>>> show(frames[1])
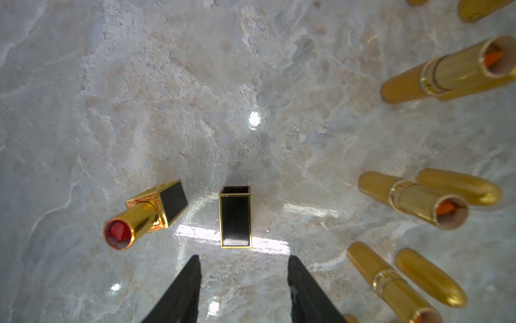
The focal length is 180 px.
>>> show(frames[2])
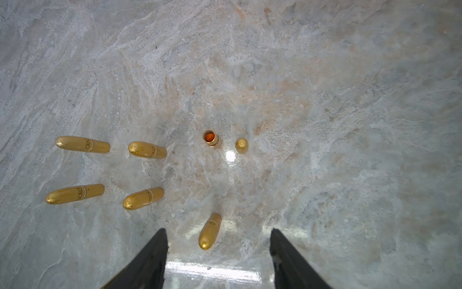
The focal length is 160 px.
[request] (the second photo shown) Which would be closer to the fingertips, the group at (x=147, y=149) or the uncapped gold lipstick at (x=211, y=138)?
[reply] The uncapped gold lipstick.
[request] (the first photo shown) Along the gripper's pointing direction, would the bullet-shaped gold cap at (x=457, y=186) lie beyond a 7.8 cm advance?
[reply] no
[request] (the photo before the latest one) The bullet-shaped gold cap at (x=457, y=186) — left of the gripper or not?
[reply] no
